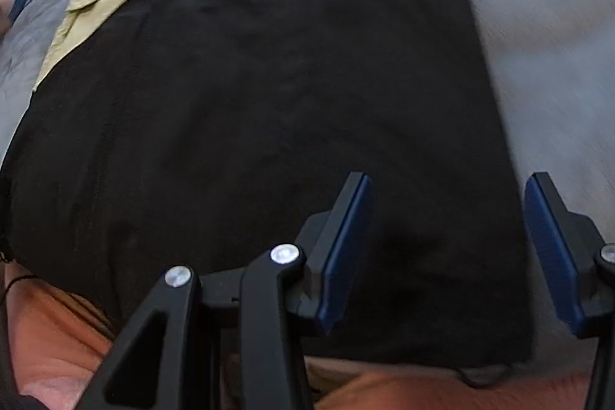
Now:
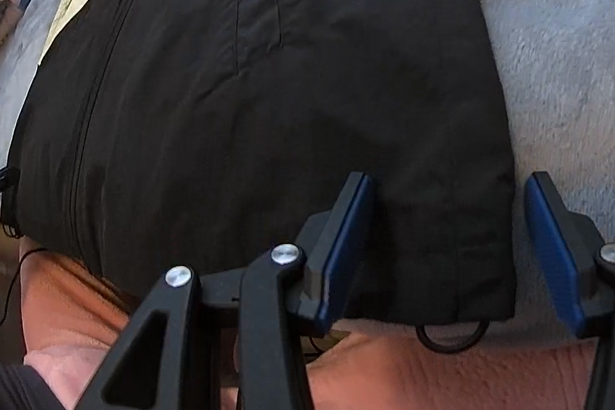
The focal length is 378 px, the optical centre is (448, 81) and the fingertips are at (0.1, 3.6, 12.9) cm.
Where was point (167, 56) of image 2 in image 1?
[195, 123]
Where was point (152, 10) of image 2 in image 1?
[172, 67]
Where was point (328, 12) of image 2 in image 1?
[365, 110]
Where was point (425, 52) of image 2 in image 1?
[454, 153]
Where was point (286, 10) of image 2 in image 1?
[322, 102]
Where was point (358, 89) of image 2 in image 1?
[397, 183]
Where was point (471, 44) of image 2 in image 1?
[493, 147]
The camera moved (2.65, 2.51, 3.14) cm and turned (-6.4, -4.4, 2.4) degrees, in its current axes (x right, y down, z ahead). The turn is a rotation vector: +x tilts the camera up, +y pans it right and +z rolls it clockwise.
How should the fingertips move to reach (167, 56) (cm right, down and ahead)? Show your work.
Match in image 1: (195, 123)
Lens distortion: too large to triangulate
Depth ≈ 18.0 cm
Right of the camera ≈ -16.9 cm
Down from the camera ≈ -1.5 cm
From the fingertips = (right, down, depth) − fingertips = (-16.9, -1.5, 18.0) − (0.1, 3.6, 12.9) = (-17.0, -5.1, 5.1) cm
Is that point where the fingertips would close? no
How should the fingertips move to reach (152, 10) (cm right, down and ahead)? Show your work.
Match in image 1: (172, 67)
Lens distortion: too large to triangulate
Depth ≈ 21.0 cm
Right of the camera ≈ -21.6 cm
Down from the camera ≈ -5.2 cm
From the fingertips = (right, down, depth) − fingertips = (-21.6, -5.2, 21.0) − (0.1, 3.6, 12.9) = (-21.7, -8.8, 8.1) cm
Is that point where the fingertips would close? no
